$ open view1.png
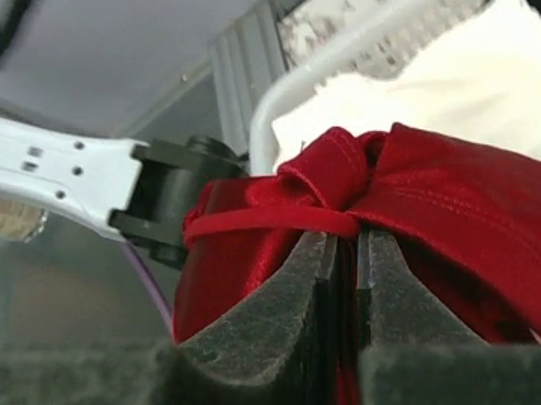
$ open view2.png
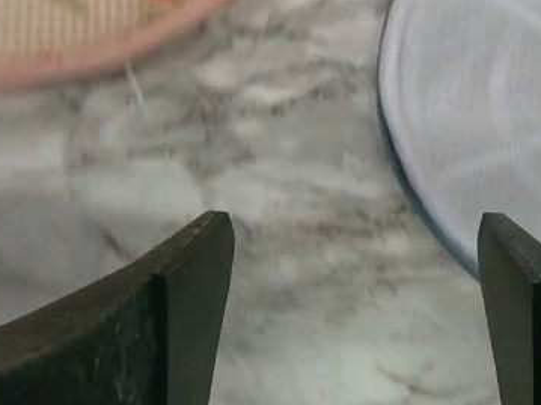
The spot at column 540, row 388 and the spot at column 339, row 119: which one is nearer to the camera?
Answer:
the spot at column 540, row 388
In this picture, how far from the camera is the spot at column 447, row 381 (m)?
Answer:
0.241 metres
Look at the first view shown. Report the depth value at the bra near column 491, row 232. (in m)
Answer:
0.130 metres
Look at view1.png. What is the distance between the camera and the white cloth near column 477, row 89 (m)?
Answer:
0.349 metres
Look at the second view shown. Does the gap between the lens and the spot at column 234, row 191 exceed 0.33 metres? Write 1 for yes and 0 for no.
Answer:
0
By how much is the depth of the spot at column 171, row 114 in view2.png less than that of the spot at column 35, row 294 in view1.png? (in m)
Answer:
0.590 metres
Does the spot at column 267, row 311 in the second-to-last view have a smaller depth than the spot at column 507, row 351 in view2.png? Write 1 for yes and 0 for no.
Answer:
1
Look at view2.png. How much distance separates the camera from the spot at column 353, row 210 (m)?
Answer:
0.228 metres
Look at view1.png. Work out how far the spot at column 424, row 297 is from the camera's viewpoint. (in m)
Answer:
0.093 metres
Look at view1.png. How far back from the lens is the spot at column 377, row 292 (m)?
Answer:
0.096 metres
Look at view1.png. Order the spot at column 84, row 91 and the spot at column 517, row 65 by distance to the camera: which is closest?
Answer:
the spot at column 517, row 65
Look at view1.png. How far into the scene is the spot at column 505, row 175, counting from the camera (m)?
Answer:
0.140 metres
